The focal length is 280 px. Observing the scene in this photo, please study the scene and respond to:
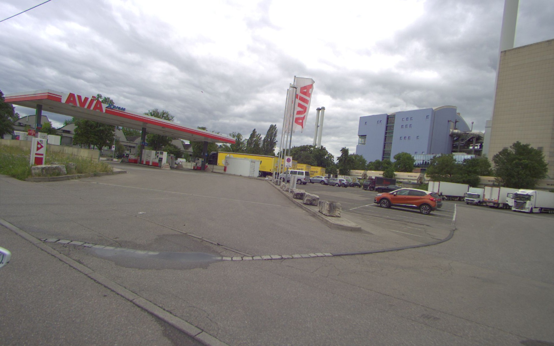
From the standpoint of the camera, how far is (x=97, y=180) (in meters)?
13.3

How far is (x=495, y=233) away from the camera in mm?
13794

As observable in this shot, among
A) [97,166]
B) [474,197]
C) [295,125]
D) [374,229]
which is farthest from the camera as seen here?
[474,197]

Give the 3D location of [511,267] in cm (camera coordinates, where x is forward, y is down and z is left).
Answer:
(642, 188, -524)

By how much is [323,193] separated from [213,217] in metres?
20.6

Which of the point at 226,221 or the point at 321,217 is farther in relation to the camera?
the point at 321,217

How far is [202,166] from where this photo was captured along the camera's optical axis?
45.0 meters

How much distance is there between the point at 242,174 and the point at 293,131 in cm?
1752

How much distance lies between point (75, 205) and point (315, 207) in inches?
362

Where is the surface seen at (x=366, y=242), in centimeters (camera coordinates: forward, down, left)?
(716, 149, -222)

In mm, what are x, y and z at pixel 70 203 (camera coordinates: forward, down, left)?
(8008, 609, 5847)

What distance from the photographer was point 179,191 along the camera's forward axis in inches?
553

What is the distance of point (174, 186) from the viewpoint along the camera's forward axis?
50.8 ft

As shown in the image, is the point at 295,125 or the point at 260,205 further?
the point at 295,125

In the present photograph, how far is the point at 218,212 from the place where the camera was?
30.2ft

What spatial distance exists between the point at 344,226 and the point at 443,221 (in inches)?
418

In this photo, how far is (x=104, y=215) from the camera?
6959 mm

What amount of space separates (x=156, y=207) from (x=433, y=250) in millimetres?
7869

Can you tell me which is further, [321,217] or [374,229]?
[321,217]

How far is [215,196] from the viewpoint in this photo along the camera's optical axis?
1384 centimetres

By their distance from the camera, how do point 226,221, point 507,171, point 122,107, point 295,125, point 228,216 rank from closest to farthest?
point 226,221 < point 228,216 < point 295,125 < point 122,107 < point 507,171

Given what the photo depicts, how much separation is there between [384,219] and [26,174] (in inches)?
619

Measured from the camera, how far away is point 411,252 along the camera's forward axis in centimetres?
664
